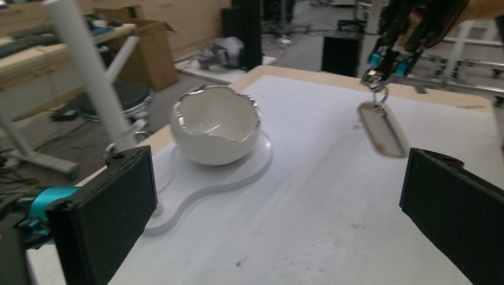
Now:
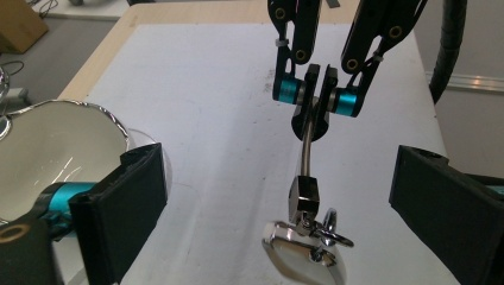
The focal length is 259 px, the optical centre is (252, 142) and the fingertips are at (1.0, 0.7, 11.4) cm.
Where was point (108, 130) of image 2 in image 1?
[247, 111]
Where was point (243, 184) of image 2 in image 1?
[324, 176]
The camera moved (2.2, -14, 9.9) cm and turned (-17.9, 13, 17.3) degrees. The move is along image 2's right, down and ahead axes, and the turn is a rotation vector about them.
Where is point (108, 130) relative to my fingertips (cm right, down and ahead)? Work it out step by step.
In image 1: (247, 111)
Lens distortion: small
Without the rotation = (247, 111) rotated by (17.9, -13, -17.3) degrees = (160, 34)
Shift in y = 34 - 130 = -96 px
Pixels from centre = 34 - 142 = -108 px
Depth = (focal length * move down - pixels from centre * move ahead) / shift = (259 * (-14) - (-108) * 9.9) / (-96) = (-3626 - (-1069.2)) / (-96) = -2556.8 / (-96) = 26.6 cm
Right of the camera = (x - centre x) * depth / focal length = (108 - 252) * 26.6 / 259 = -14.8 cm
Down from the camera = (y - centre y) * depth / focal length = (130 - 142) * 26.6 / 259 = -1.2 cm
Offset = (right, down, depth) - fingertips = (-14.8, -1.2, 26.6) - (1.0, 0.7, 11.4) = (-15.8, -1.9, 15.2) cm
Would the fingertips close on that exact spot? no
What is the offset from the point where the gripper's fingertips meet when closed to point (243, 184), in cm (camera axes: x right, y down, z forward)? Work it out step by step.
In image 1: (324, 176)
Lens distortion: small
Without the rotation = (324, 176) rotated by (17.9, -13, -17.3) degrees = (259, 82)
Shift in y = 82 - 184 = -102 px
Pixels from centre = 82 - 142 = -60 px
Depth = (focal length * move down - pixels from centre * move ahead) / shift = (259 * (-14) - (-60) * 9.9) / (-102) = (-3626 - (-594)) / (-102) = -3032 / (-102) = 29.7 cm
Right of the camera = (x - centre x) * depth / focal length = (243 - 252) * 29.7 / 259 = -1.0 cm
Down from the camera = (y - centre y) * depth / focal length = (184 - 142) * 29.7 / 259 = 4.8 cm
Offset = (right, down, depth) - fingertips = (-1.0, 4.8, 29.7) - (1.0, 0.7, 11.4) = (-2.0, 4.1, 18.3) cm
Would the fingertips close on that exact spot? no
